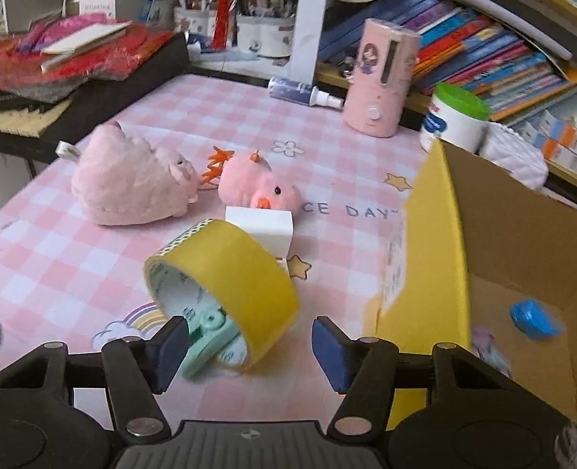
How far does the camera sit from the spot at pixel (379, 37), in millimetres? About 402 mm
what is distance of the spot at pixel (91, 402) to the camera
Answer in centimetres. About 17.5 cm
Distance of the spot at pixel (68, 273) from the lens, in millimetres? About 240 mm
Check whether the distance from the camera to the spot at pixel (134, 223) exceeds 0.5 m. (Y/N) N
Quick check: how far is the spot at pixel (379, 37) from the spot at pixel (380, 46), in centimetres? About 1.2 cm
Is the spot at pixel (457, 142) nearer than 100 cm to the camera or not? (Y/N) Y
